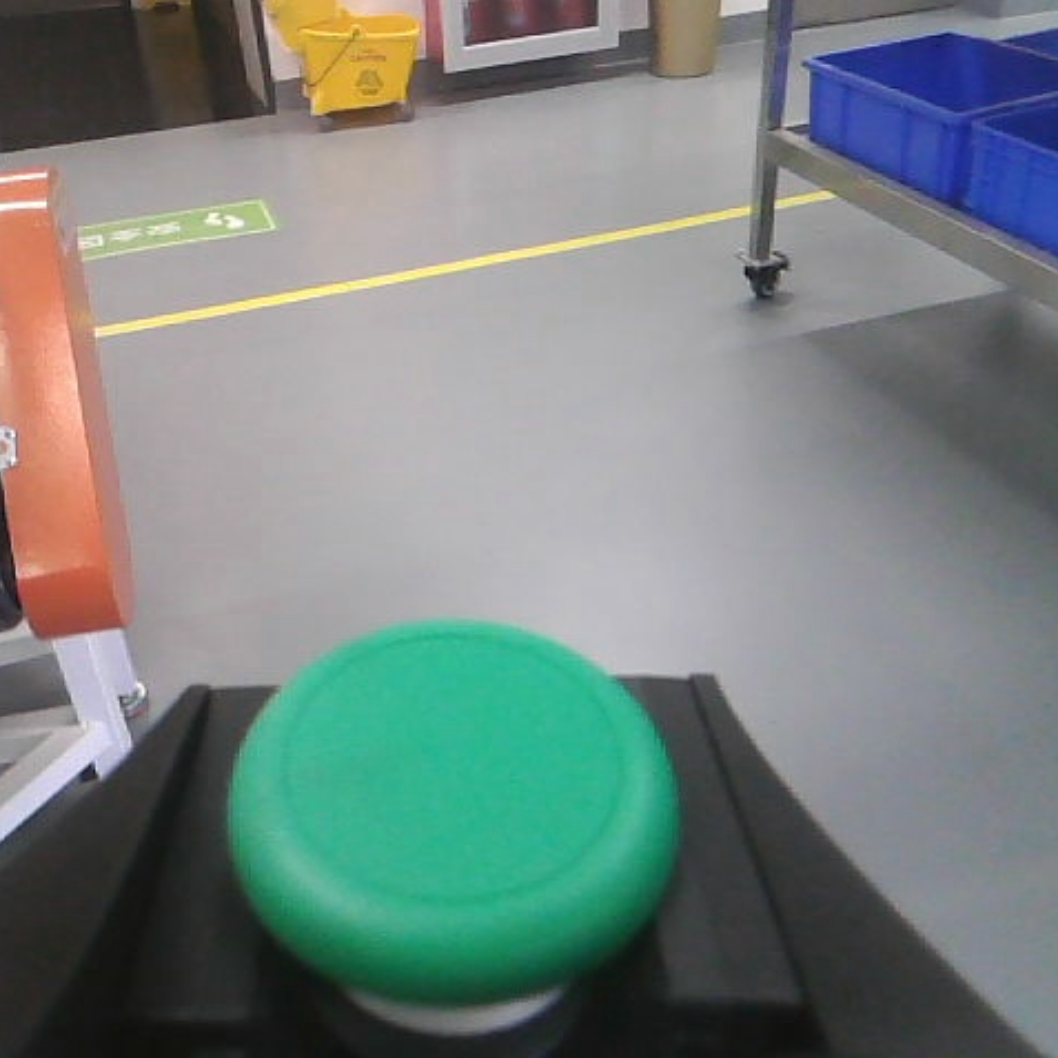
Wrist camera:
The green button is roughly 3.3 centimeters across.
